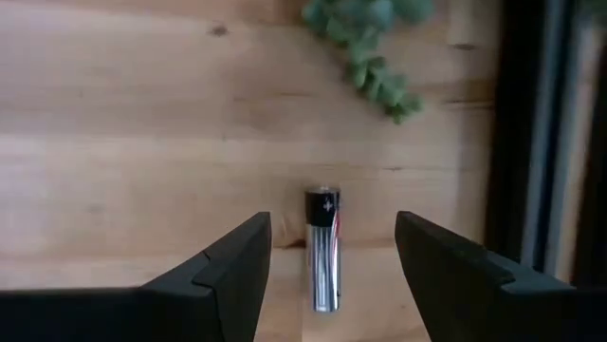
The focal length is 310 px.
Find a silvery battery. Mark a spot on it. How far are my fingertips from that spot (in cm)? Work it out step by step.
Where the fingertips would meet: at (339, 224), depth ≈ 10.9 cm
Silvery battery: at (323, 246), depth ≈ 12.9 cm
Forward = object depth - fingertip depth = 12.9 - 10.9 = 2.0 cm
Right of the fingertips ≈ -0.4 cm
Down from the fingertips ≈ 1.3 cm
Total distance = √(forward² + right² + down²) = √(2.0² + (-0.4)² + 1.3²) = 2.4 cm
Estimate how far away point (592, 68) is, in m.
0.145
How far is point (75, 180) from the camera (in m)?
0.113
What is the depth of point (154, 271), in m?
0.122
